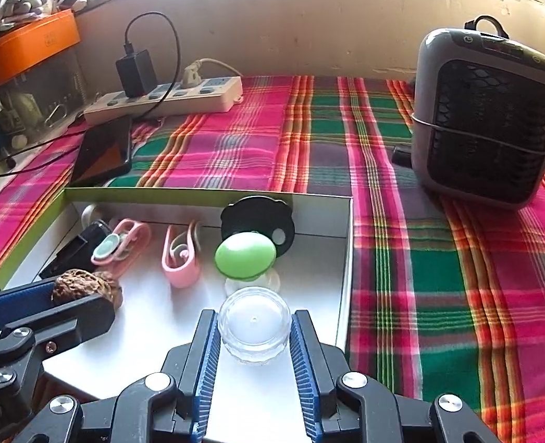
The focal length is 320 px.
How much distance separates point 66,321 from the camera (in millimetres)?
106

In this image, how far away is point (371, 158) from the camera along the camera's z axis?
0.281m

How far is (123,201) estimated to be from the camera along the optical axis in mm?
231

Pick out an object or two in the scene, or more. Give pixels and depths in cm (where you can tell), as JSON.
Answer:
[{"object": "small clear round jar", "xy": [254, 326]}, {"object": "walnut", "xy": [77, 284], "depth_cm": 12.6}]

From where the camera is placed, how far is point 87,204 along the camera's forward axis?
0.246m

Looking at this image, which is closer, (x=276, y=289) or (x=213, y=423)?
(x=213, y=423)

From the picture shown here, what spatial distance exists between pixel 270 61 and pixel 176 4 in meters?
0.200

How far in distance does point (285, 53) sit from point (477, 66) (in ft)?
1.270

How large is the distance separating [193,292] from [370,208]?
0.142 meters

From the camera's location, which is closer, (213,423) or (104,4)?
(213,423)

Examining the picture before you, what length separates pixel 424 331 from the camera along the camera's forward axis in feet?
0.521

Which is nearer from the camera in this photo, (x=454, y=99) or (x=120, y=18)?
(x=454, y=99)

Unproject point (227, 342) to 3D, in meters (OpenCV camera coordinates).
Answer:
(-0.016, 0.044, 0.111)

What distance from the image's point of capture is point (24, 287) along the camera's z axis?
0.398ft

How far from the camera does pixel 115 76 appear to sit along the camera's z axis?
544 millimetres

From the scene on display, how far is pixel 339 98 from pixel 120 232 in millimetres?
325

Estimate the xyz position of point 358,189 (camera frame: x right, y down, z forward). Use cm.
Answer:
(7.0, -2.6, 25.5)

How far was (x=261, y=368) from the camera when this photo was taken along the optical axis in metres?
0.153
